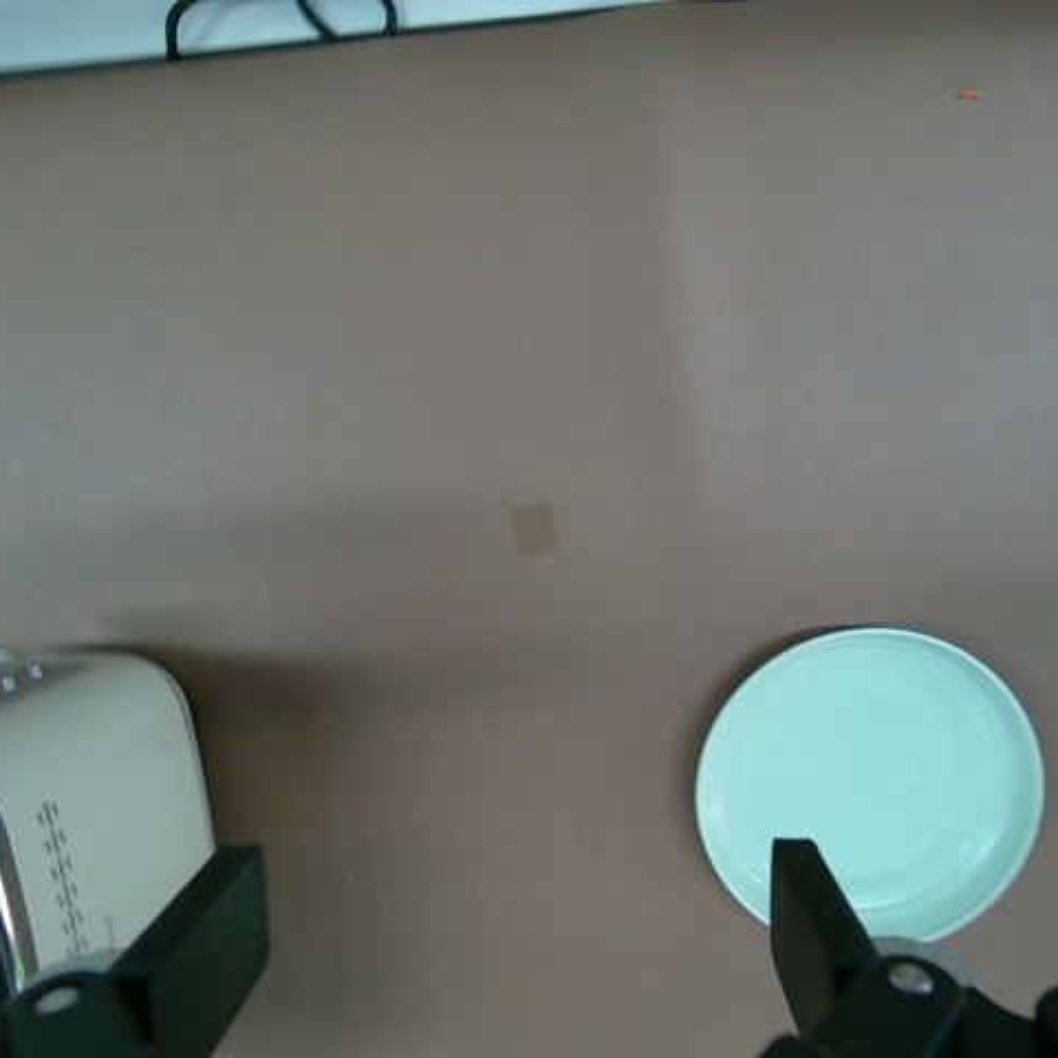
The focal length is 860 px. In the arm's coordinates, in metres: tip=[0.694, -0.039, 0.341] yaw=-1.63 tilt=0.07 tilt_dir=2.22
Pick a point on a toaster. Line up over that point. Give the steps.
Toaster: pixel (38, 803)
Going straight down, the gripper lands at: (593, 564)
Offset right in the picture ≈ -0.245 m
Offset up in the picture ≈ -0.082 m
Picture right, in the arm's axes = (cos(yaw), sin(yaw)) = (cos(-1.63), sin(-1.63)) = (-0.059, -0.998)
Picture up, in the arm's axes = (-sin(yaw), cos(yaw)) = (0.998, -0.059)
Move = offset right × picture right + offset up × picture up = -0.245 × (-0.059, -0.998) + (-0.082) × (0.998, -0.059) = (-0.067, 0.249) m
Target = tip + move = (0.694, -0.039) + (-0.067, 0.249) = (0.627, 0.210) m
Length of the move = √((-0.067)² + 0.249²) = 0.258 m
Lined up to begin with (within 0.02 m)? 0.258 ≥ 0.02, so no
